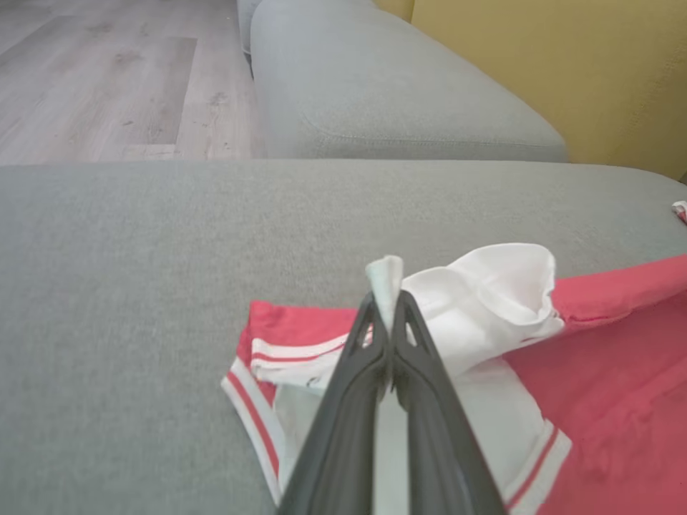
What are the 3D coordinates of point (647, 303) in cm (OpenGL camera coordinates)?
(20.0, -3.0, -20.3)

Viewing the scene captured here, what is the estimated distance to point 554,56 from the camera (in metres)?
0.744

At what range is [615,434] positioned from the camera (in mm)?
170

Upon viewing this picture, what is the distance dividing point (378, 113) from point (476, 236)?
0.356 m

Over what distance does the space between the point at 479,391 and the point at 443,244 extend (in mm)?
136

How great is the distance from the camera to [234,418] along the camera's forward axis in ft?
0.582

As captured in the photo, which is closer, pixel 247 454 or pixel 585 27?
pixel 247 454

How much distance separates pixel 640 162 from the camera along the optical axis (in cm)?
64.9

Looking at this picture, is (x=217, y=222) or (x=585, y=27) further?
(x=585, y=27)

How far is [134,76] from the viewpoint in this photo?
148.7 centimetres

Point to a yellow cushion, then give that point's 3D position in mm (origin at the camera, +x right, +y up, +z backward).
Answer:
(595, 71), at (508, 380, -650)

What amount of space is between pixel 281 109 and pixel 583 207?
53.1 cm

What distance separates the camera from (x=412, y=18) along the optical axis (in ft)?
4.542

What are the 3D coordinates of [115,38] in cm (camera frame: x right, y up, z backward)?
(-109.6, 105.6, -180.8)

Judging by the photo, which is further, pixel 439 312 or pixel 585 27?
pixel 585 27

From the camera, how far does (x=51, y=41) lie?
169.5cm

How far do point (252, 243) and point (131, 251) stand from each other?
79mm

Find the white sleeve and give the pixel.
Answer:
(495, 286)

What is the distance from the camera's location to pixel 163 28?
2.042 m
